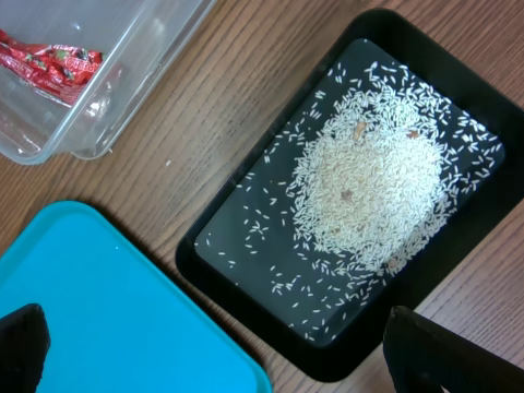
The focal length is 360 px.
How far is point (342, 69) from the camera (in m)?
0.310
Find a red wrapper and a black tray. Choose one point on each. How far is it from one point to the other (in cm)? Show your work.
Red wrapper: pixel (37, 60), depth ≈ 31.4 cm
Black tray: pixel (228, 236), depth ≈ 34.4 cm
Difference in the image plane ≈ 23.5 cm
Depth difference = 34.4 - 31.4 = 3.0 cm
Total distance = √(difference in the image plane² + depth difference²) = √(23.5² + 3.0²) = 23.7 cm
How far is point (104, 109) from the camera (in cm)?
33.5
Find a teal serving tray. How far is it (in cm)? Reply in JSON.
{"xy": [86, 306], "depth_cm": 37.3}
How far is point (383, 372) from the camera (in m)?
0.343
